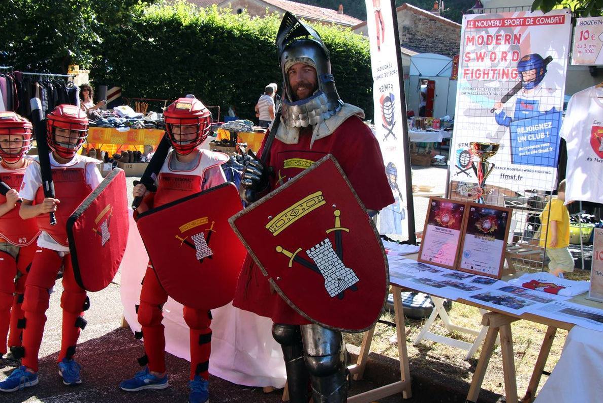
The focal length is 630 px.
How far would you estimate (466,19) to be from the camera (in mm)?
5050

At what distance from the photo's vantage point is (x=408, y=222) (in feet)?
16.2

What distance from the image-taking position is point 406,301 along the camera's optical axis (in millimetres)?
4942

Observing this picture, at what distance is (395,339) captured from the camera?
4379 millimetres

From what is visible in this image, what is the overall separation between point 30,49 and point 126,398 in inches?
575

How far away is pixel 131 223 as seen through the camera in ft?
14.3

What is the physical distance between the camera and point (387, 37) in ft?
15.4

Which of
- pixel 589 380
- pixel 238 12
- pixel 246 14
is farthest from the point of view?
pixel 238 12

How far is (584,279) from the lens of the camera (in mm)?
6416

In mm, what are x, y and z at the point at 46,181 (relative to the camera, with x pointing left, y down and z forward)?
(1358, -104, 3338)

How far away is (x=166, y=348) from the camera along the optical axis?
4.17 metres

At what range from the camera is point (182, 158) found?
11.6 feet

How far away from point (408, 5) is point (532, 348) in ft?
106

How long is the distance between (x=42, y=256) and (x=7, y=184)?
1.85 ft

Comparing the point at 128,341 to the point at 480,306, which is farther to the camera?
the point at 128,341

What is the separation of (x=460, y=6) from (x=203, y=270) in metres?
54.0

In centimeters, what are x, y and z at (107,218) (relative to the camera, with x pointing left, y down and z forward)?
(107, 9, 347)

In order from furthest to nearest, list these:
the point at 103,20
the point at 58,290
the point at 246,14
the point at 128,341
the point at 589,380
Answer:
1. the point at 246,14
2. the point at 103,20
3. the point at 58,290
4. the point at 128,341
5. the point at 589,380

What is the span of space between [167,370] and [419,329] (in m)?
1.87

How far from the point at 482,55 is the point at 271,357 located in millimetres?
2902

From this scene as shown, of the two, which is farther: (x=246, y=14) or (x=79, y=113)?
(x=246, y=14)

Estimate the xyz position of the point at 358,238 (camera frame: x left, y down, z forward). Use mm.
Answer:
(-238, 157, 2666)

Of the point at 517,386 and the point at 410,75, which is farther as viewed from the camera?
the point at 410,75
